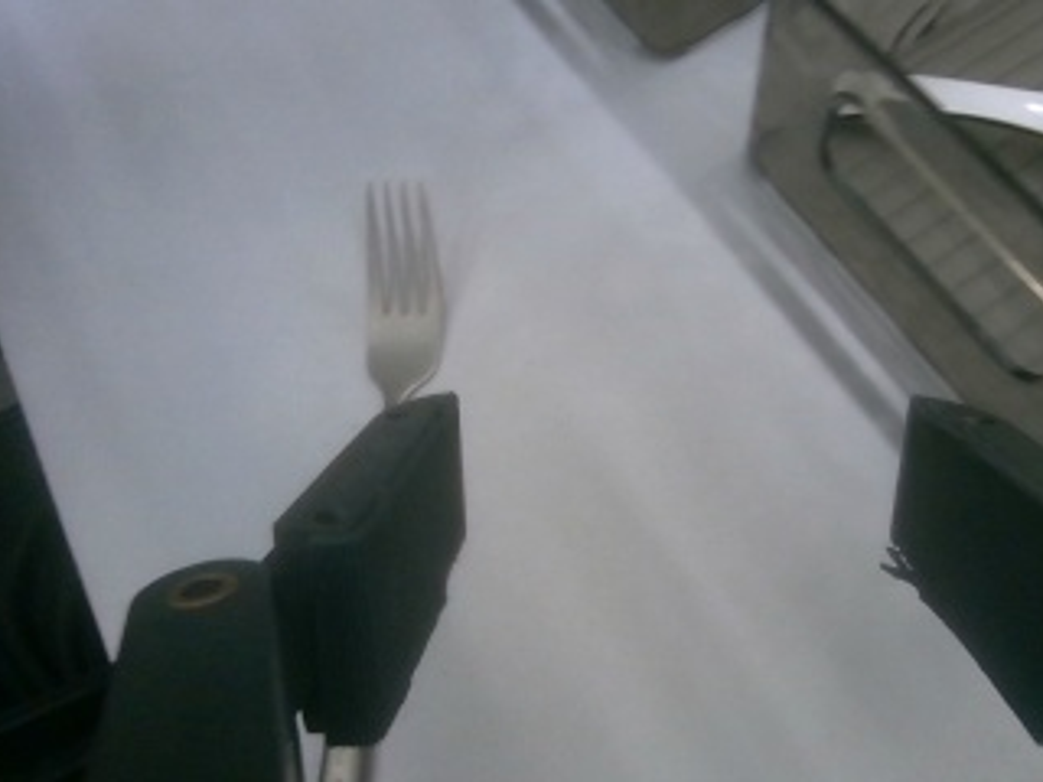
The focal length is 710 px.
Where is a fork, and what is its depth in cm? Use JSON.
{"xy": [402, 249], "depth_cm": 23.4}
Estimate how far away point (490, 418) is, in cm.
21.3
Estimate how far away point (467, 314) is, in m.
0.225
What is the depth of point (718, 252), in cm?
22.7
